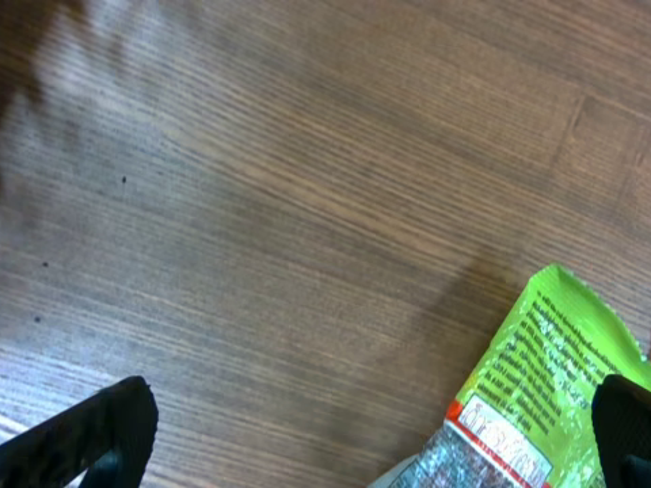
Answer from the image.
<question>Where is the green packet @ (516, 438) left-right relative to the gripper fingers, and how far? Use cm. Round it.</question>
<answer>About 5 cm right.</answer>
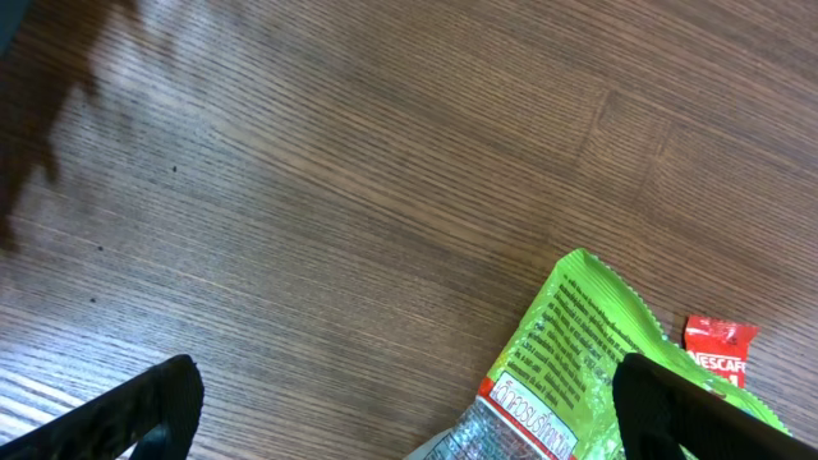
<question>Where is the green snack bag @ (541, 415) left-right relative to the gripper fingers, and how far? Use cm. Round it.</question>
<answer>About 5 cm right.</answer>
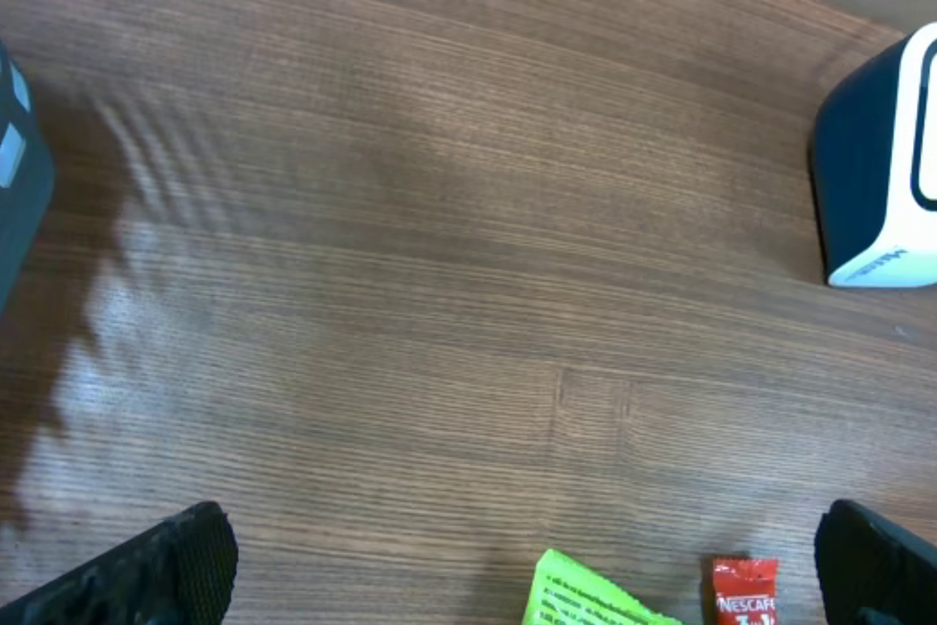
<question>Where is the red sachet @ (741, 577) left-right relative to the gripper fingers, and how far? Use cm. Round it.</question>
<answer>About 11 cm right.</answer>
